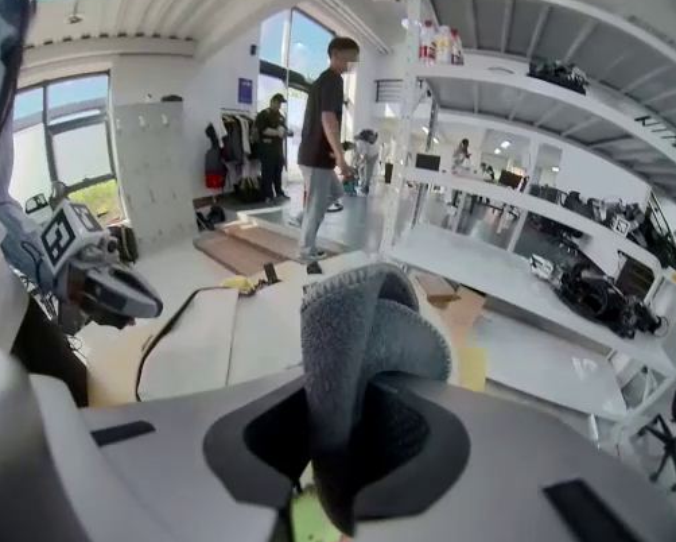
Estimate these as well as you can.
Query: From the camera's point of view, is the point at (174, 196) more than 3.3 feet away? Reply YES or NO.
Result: YES
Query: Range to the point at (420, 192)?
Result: 4.2 feet
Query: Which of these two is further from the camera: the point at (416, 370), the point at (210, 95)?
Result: the point at (210, 95)
